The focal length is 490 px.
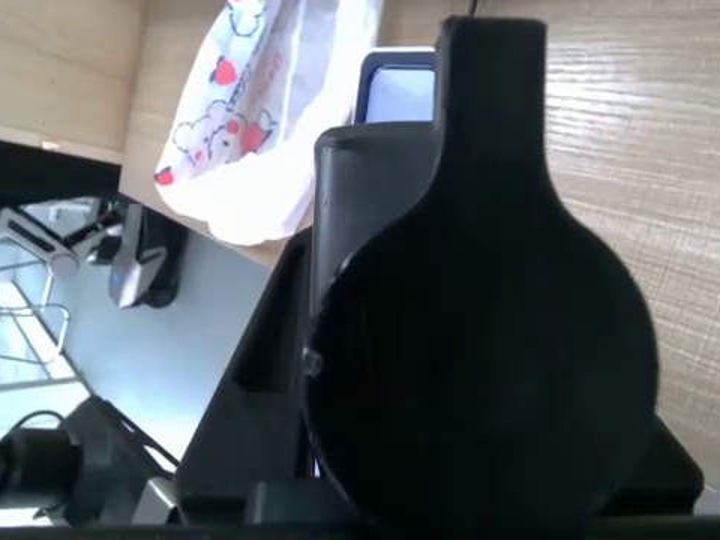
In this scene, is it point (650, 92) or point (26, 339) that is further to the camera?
point (26, 339)

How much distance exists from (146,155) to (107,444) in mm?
429

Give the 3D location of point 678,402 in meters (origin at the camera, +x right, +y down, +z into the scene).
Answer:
(0.181, 0.075, 0.277)

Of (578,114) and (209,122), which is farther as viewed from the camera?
(209,122)

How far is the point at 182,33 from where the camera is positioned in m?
0.687

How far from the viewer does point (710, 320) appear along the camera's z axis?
0.881 feet

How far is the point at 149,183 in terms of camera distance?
0.736 metres

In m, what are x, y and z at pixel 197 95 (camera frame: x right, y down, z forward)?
(-0.174, -0.188, 0.521)

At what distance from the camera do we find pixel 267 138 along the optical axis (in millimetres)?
541

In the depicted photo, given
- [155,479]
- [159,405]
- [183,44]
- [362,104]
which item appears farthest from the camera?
[159,405]

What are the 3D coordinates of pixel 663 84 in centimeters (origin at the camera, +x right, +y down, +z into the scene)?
(18.0, -11.0, 28.8)

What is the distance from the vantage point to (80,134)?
0.781 meters

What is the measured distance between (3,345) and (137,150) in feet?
10.370

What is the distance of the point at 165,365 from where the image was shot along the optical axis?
7.144ft

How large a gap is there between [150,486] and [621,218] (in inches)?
18.76

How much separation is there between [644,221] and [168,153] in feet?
1.477

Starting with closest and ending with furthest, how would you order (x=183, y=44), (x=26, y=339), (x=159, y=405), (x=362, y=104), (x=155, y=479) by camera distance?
(x=362, y=104) → (x=155, y=479) → (x=183, y=44) → (x=159, y=405) → (x=26, y=339)

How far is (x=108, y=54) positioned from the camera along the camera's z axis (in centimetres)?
76.1

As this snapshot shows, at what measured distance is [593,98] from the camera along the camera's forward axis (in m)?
0.314

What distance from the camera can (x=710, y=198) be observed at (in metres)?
0.271

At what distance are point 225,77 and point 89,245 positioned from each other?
1806mm

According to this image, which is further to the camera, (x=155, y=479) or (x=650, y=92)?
(x=155, y=479)

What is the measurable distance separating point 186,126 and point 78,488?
41.3 centimetres
